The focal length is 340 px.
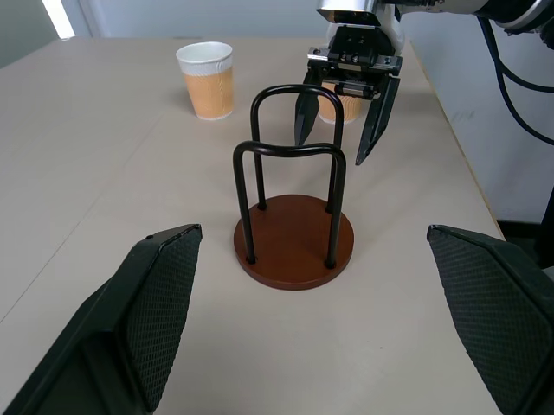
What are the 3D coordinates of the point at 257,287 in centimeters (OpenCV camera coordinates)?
(-1.5, 6.0, 26.2)

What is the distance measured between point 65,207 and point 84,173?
0.181ft

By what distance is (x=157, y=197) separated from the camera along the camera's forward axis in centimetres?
34.2

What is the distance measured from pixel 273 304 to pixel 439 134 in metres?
0.29

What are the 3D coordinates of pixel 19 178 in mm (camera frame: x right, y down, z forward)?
(-294, -36, 380)

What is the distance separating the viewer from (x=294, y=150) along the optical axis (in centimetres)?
17.9

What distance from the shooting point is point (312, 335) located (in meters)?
0.24

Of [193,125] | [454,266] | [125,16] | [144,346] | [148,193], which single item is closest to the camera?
[144,346]

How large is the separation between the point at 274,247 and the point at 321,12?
18.1 cm

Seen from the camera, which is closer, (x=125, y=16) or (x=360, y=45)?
(x=360, y=45)

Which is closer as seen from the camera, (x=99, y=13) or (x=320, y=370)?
(x=320, y=370)

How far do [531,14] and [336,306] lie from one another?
0.33 metres

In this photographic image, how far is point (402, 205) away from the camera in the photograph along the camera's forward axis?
1.037 ft

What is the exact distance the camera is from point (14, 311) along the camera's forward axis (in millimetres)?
262

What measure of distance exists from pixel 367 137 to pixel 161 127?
11.24 inches

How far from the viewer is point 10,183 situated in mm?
374

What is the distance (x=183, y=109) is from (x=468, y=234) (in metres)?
0.45

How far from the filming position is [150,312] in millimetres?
68

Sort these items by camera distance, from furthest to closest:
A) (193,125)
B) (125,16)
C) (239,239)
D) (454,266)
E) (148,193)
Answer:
(125,16) > (193,125) > (148,193) > (239,239) > (454,266)

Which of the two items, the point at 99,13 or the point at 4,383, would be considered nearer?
the point at 4,383

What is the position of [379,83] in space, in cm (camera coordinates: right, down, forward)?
(8.4, -10.4, 27.6)

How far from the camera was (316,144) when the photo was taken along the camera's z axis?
18.0cm

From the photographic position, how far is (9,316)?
259mm
